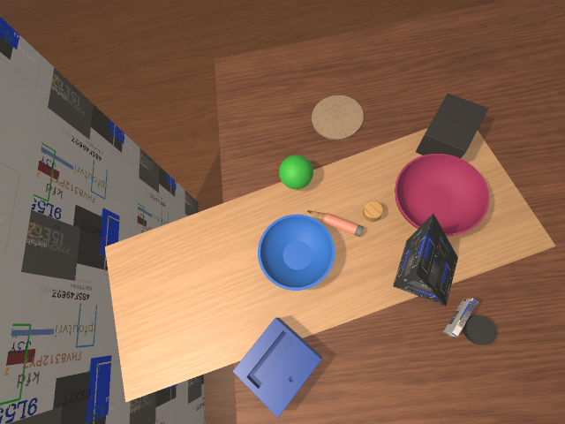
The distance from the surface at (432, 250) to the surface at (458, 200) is 164 millimetres.
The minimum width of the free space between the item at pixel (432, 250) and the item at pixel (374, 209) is 52 millimetres.
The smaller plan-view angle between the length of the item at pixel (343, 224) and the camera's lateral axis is 25 deg.
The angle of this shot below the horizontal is 69 deg.
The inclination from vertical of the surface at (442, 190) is 88 deg.
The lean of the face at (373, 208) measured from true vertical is 90 deg.
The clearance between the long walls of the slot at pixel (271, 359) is 21 millimetres.
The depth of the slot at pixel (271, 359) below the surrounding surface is 15 millimetres.
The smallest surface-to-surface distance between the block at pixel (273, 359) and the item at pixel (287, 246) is 41 millimetres.
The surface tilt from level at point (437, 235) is 60 deg.
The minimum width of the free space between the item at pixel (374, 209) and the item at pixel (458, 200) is 21 millimetres.
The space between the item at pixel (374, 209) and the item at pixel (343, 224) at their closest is 15 millimetres.
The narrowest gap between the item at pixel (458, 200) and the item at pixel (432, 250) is 8 millimetres.
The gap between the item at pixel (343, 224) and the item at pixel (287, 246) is 18 millimetres.
